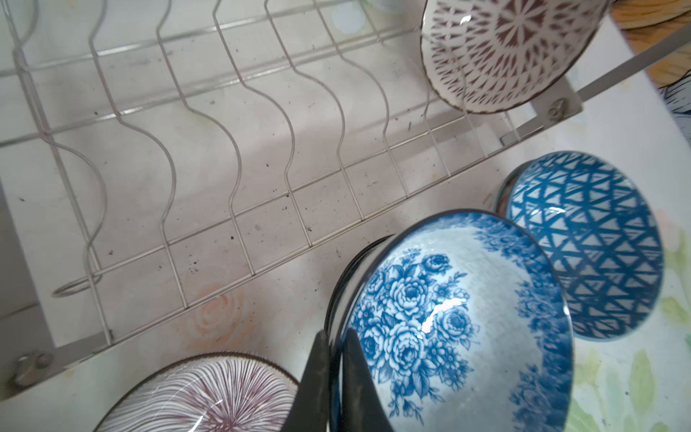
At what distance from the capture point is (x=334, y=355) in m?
0.079

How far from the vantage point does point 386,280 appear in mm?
131

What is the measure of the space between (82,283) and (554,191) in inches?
14.06

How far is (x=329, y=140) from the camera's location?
21.3 centimetres

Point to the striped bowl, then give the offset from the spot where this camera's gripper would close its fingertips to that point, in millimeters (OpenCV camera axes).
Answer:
(209, 404), offset (-77, 61, 54)

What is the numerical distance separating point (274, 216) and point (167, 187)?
8.1 cm

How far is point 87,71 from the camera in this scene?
0.186 metres

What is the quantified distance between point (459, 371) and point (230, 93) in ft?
0.802

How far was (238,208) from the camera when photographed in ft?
0.619

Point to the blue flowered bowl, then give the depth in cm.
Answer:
[448,318], 14.0 cm

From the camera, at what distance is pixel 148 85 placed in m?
0.192

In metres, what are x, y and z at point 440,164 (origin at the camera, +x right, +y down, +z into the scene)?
(0.099, -0.039, 0.232)

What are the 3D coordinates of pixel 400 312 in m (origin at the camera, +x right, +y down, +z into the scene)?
(0.036, 0.055, 0.138)

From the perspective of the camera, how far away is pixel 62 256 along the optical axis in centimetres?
16.1

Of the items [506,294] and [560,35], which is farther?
[560,35]

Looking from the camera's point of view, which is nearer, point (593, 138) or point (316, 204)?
point (316, 204)

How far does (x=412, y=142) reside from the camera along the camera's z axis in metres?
0.230

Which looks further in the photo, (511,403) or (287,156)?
(287,156)

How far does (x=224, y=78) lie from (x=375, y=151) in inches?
5.56
